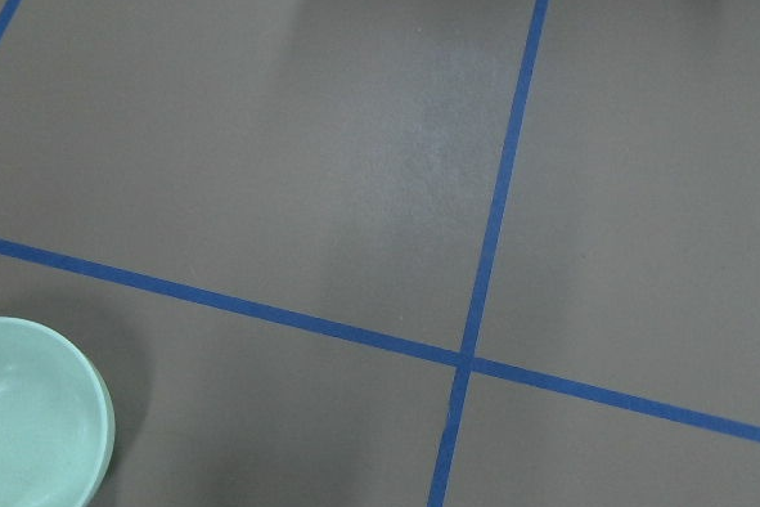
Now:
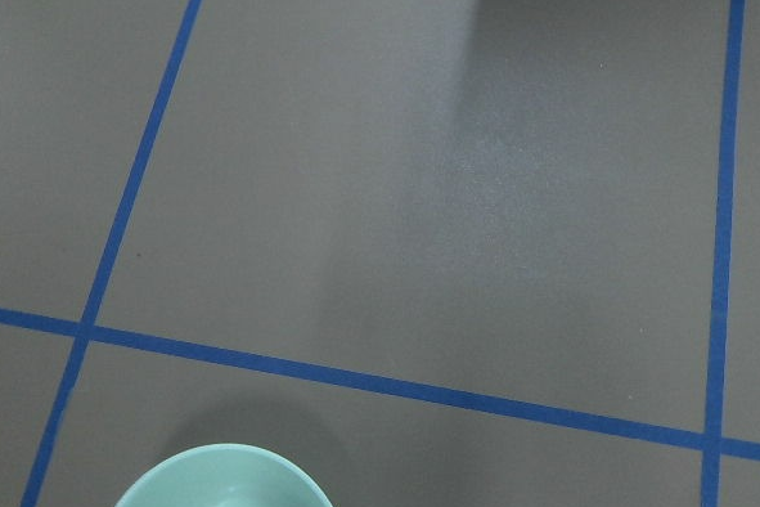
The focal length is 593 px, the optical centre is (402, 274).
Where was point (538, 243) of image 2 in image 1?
[339, 179]
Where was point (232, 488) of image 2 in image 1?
[19, 369]
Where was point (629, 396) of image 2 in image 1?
[399, 316]
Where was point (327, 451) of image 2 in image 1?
[119, 346]
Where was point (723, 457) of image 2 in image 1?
[473, 374]
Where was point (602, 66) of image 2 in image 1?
[419, 33]
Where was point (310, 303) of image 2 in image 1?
[123, 214]
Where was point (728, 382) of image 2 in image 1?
[486, 310]
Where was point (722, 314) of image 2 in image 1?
[489, 252]
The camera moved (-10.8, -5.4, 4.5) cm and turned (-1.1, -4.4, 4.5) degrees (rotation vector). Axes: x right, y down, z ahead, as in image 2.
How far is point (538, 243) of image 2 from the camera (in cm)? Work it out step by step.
Match in image 1: (339, 179)
Lens distortion: small
Without the rotation = (339, 179) rotated by (1.1, 4.4, -4.5) degrees = (377, 171)
Parallax in x = 377 - 538 = -161 px
Pixels from centre = 377 - 402 = -25 px
Depth = (focal length · move right - pixels from centre · move ahead) / parallax = (593 · (-10.8) - (-25) · 4.5) / (-161) = (-6404.4 - (-112.5)) / (-161) = -6291.9 / (-161) = 39.1 cm
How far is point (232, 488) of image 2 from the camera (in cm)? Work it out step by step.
Match in image 1: (19, 369)
Lens distortion: small
Without the rotation = (19, 369) rotated by (1.1, 4.4, -4.5) degrees = (89, 380)
Parallax in x = 89 - 232 = -143 px
Pixels from centre = 89 - 402 = -313 px
Depth = (focal length · move right - pixels from centre · move ahead) / parallax = (593 · (-10.8) - (-313) · 4.5) / (-143) = (-6404.4 - (-1408.5)) / (-143) = -4995.9 / (-143) = 34.9 cm
